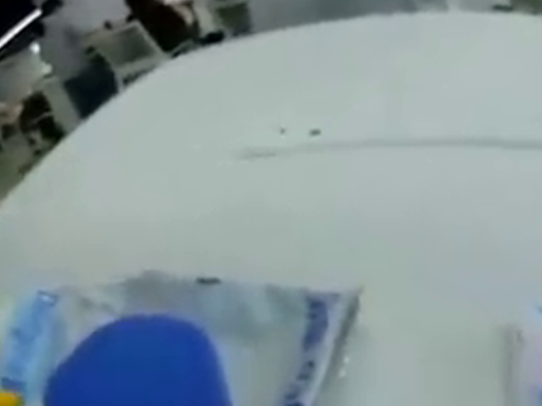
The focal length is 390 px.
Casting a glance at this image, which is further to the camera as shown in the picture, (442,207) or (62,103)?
(62,103)

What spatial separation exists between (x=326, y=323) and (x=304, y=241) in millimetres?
70

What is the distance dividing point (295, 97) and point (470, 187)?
24.0cm

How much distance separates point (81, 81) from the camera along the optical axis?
2.89 m

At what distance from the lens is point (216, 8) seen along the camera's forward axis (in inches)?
78.06

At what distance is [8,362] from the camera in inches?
7.37

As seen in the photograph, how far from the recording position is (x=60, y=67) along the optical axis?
9.348ft

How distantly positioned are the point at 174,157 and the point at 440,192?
255mm

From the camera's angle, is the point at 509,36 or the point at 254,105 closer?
the point at 254,105

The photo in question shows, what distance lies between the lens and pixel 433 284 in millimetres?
171

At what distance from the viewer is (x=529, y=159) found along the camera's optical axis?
0.754 feet

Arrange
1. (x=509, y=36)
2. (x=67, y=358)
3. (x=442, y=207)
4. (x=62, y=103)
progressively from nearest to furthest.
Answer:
(x=67, y=358) → (x=442, y=207) → (x=509, y=36) → (x=62, y=103)

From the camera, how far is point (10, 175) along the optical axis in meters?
3.81

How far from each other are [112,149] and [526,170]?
0.45 m

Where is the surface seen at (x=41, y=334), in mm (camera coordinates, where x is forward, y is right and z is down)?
(205, -143, 72)

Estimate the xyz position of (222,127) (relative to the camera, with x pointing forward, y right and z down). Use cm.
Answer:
(40.7, -5.0, -8.0)

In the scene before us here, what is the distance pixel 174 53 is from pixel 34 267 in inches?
100.80

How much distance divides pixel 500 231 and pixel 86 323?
0.24m

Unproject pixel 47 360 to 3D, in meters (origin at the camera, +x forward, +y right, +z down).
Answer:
(0.191, -0.133, 0.084)

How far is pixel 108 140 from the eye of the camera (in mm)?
530

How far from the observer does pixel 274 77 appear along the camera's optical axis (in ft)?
1.66

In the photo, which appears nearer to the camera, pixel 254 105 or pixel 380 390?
pixel 380 390

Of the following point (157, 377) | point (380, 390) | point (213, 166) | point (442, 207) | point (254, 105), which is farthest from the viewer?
point (254, 105)
